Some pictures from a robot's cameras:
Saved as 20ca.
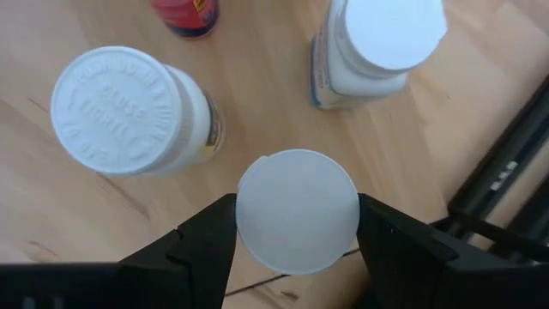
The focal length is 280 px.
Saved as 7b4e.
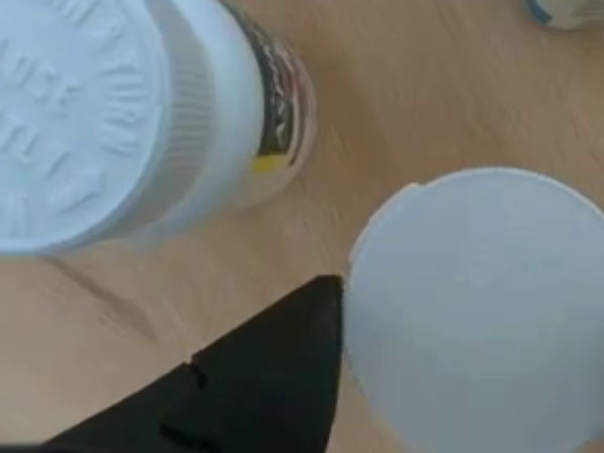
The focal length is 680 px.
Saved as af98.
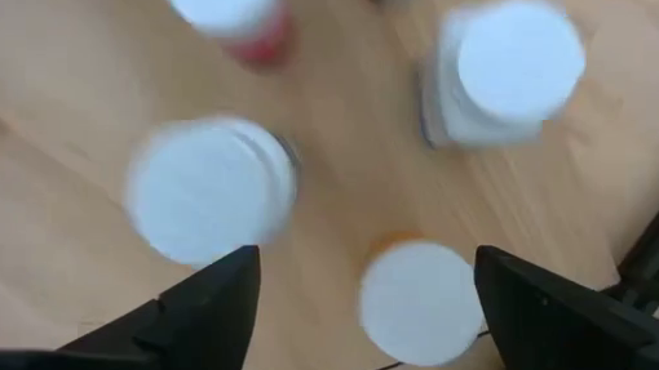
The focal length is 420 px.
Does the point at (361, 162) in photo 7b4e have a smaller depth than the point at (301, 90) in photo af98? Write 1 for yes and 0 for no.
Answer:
1
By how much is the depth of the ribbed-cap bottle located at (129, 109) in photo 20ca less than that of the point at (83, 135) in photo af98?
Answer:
18 cm
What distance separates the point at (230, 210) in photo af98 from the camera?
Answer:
13 cm
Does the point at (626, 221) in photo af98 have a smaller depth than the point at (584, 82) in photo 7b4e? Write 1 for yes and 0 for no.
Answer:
0
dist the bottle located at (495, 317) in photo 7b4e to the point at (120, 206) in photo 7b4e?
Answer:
5 cm
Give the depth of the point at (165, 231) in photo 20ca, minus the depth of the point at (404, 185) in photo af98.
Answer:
-3 cm
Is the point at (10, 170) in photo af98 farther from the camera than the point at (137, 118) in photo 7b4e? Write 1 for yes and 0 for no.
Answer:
1
